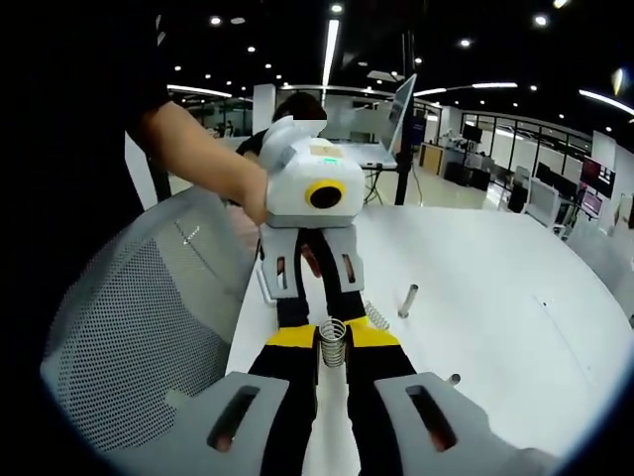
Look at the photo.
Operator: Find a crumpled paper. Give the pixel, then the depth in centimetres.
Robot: I can't see the crumpled paper here.
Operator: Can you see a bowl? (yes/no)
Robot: no
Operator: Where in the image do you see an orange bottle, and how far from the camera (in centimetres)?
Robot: I can't find the orange bottle in this picture.
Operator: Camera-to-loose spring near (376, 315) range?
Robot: roughly 27.0 cm
